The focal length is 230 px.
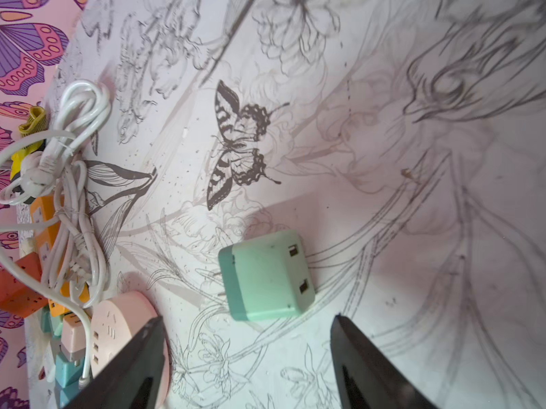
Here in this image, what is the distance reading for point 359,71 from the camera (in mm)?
122

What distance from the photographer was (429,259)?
0.359 ft

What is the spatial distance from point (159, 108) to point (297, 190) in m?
0.161

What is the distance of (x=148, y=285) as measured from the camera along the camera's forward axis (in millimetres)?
222

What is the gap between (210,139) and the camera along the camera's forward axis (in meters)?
0.175

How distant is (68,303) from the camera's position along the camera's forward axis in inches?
9.40

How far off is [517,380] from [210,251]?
0.163 m

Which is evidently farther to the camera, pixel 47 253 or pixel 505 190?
pixel 47 253

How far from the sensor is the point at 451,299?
0.348 feet

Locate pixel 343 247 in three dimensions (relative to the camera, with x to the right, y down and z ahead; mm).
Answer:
(37, 21, 127)

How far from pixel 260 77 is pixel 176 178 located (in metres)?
0.106

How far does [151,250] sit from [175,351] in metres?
0.091

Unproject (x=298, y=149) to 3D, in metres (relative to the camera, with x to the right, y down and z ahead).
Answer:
(0.014, -0.030, 0.139)

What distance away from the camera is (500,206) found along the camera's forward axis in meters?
0.099

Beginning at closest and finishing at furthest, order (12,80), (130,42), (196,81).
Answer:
1. (196,81)
2. (130,42)
3. (12,80)

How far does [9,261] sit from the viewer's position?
0.206 m

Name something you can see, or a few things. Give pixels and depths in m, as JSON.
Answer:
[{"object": "table", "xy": [422, 247], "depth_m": 0.111}, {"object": "green plug", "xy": [265, 276], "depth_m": 0.119}]

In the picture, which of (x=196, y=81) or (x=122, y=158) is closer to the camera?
(x=196, y=81)
